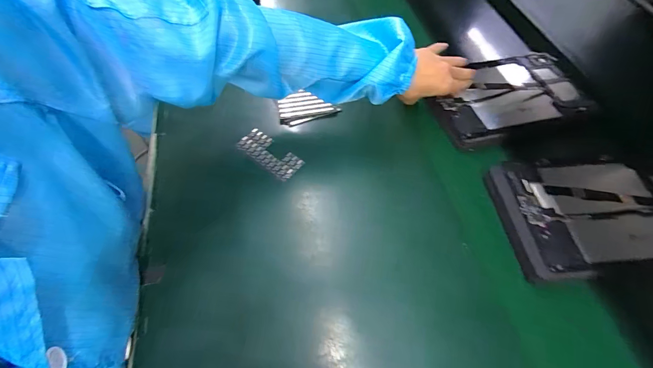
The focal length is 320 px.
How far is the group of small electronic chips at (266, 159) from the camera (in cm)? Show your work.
Edges: (245, 135), (295, 173)
Actual size ≈ 9.0 cm
Size in the image = √((295 − 245)² + (173 − 135)²) = 63 px
Distance = focal length × actual size / size in the image = 320 × 9.0 / 63 = 45.7 cm
